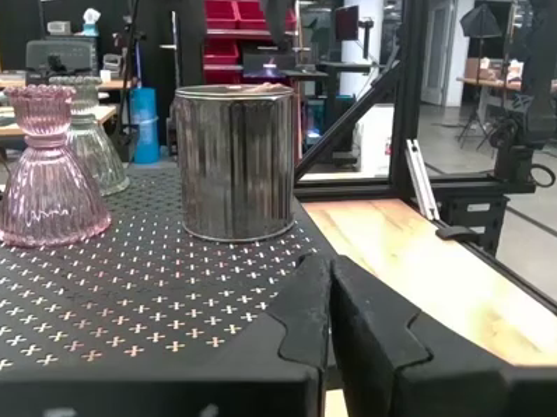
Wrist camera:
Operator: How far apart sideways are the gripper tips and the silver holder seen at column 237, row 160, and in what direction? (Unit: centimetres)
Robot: Left 4.1 cm
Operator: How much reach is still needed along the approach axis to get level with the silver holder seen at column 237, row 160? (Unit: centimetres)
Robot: 15.9 cm
